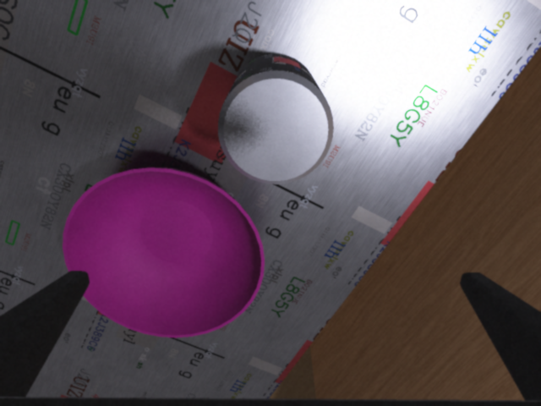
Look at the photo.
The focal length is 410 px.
How much further along its pointing direction must the tool tip go to reach the level of the bowl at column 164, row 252?
a: 26.0 cm
b: 49.3 cm
Answer: a: 26.0 cm
How much should the hand move in the plane perpendicular to the gripper's axis to point right at the can (cm)?
Answer: 0.1 cm right / 1.2 cm up.
Where is the point at column 15, row 68 relative to my fingertips, in my own frame?
a: 22.0 cm right / 3.2 cm down / 25.9 cm forward
b: 22.0 cm left / 3.2 cm down / 25.9 cm forward
c: 22.0 cm left / 3.2 cm up / 25.9 cm forward
d: 22.0 cm right / 3.2 cm up / 25.9 cm forward
Answer: c: 22.0 cm left / 3.2 cm up / 25.9 cm forward
